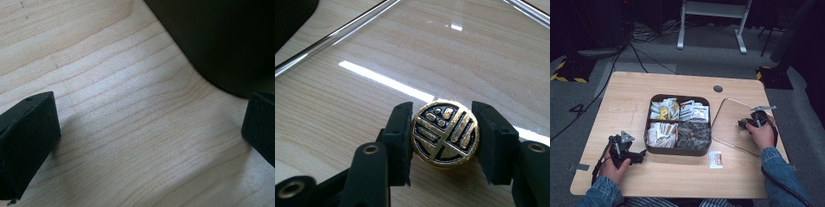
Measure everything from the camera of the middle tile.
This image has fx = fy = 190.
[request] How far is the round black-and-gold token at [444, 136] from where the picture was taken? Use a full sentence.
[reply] The round black-and-gold token at [444, 136] has a depth from the camera of 3.3 in.
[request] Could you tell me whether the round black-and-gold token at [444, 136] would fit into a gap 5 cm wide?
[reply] Yes
